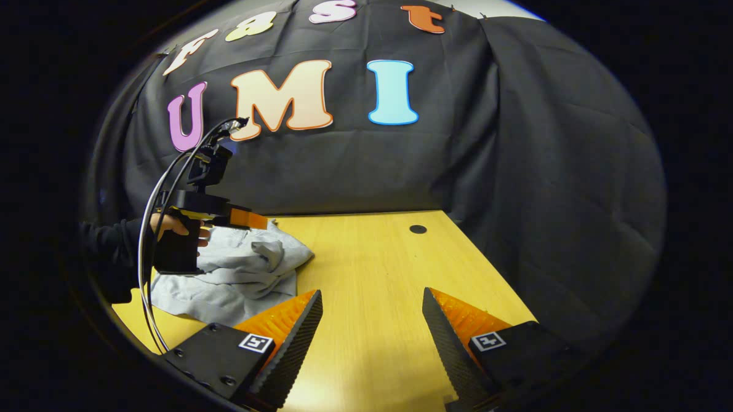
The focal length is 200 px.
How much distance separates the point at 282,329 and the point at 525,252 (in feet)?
2.788

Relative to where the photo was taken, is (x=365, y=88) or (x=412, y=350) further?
(x=365, y=88)

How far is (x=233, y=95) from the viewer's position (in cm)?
49.2

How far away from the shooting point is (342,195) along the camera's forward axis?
0.695m

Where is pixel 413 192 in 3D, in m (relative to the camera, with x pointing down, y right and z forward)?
(-0.056, 0.173, 0.707)

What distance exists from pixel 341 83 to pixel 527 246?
97.4cm

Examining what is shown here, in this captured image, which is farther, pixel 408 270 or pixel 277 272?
pixel 408 270

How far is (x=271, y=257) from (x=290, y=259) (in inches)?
2.45

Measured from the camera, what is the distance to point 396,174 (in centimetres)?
67.6

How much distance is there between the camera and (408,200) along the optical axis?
2.353ft

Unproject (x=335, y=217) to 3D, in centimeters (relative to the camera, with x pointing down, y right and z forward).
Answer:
(4.8, -10.9, 69.4)

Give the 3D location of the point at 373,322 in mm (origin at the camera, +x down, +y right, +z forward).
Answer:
(227, 11, 285)

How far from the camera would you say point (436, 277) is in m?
0.386

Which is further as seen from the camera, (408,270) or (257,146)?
(257,146)

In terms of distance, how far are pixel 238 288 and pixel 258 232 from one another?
26.8 cm

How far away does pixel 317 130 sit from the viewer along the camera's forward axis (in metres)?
0.604

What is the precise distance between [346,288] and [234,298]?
246 millimetres

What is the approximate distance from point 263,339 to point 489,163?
34.73 inches

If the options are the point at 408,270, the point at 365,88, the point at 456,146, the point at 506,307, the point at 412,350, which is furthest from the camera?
the point at 456,146

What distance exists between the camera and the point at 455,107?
0.594 meters

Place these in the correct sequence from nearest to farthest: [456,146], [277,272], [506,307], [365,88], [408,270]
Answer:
[506,307] → [277,272] → [408,270] → [365,88] → [456,146]

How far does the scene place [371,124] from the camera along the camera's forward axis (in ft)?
2.012

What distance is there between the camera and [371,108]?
59.3cm
